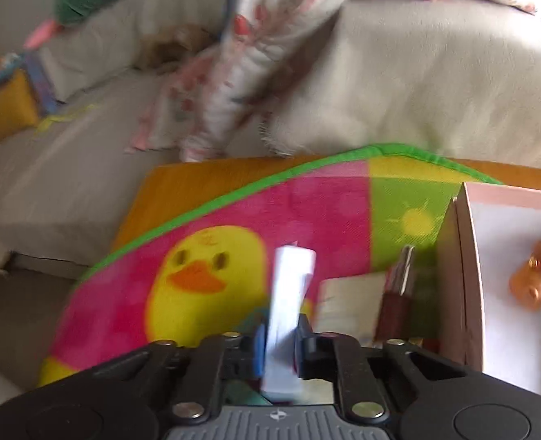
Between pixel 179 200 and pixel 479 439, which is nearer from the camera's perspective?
pixel 479 439

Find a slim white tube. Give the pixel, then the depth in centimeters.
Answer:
(290, 291), 12.5 centimeters

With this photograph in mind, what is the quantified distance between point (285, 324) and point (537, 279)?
6.51 inches

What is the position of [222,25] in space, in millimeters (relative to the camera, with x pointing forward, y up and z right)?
(718, 543, -134)

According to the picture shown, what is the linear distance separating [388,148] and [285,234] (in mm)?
127

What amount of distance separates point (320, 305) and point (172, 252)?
12.7 centimetres

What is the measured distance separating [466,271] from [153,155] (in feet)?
1.564

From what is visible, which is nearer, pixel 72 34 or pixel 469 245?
pixel 469 245

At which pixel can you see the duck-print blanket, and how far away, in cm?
(315, 218), 23.2 cm

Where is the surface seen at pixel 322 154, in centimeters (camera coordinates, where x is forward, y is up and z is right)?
(26.9, 5.9, 4.7)

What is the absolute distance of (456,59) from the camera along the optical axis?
0.177 metres

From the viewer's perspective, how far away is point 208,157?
35.8 cm

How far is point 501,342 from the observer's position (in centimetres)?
14.0

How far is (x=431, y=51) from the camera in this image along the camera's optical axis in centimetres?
18.0

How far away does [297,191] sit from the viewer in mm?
251

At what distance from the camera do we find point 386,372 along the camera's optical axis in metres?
0.077

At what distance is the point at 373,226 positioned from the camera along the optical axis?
21.6 centimetres

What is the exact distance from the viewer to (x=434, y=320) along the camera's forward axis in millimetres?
164

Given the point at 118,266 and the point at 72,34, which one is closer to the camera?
the point at 118,266

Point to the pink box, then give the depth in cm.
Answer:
(474, 259), 11.7 cm
